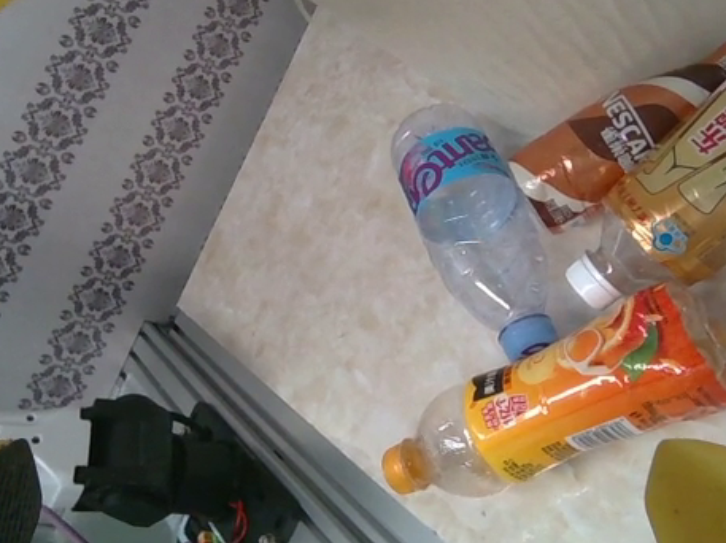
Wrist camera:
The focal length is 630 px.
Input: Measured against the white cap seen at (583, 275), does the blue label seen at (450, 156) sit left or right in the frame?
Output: left
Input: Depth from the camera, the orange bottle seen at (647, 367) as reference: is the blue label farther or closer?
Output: farther
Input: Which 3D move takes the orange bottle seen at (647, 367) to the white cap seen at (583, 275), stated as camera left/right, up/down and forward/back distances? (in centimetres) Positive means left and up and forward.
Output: 0.7, 3.8, 5.6
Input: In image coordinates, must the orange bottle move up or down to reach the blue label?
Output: up
